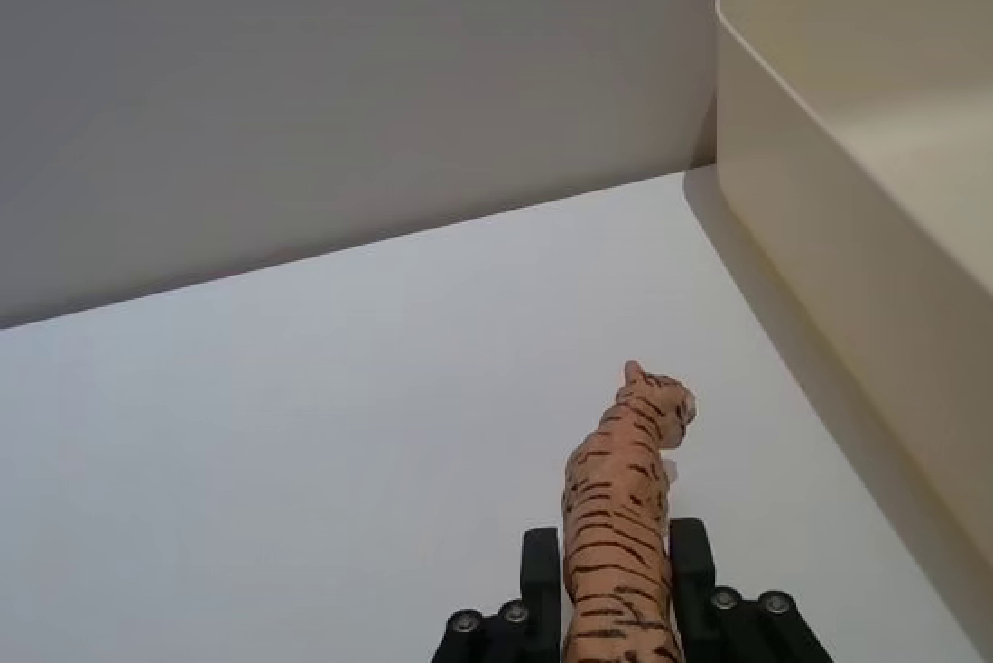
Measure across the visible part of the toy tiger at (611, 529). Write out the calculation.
Real span ≈ 2.3 cm
Edges: (564, 527), (667, 532)
Span in pixels = sqrt((667 - 564)^2 + (532 - 527)^2) = 103 px
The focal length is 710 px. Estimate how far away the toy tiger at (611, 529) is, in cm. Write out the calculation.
Distance from the camera = focal length * real span / span in pixels = 710 * 2.3 / 103 = 15.9 cm
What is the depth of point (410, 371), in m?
0.24
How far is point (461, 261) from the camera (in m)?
0.28
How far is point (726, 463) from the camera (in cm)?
21.9
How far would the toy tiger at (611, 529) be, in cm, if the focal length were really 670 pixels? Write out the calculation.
Distance from the camera = focal length * real span / span in pixels = 670 * 2.3 / 103 = 15.0 cm
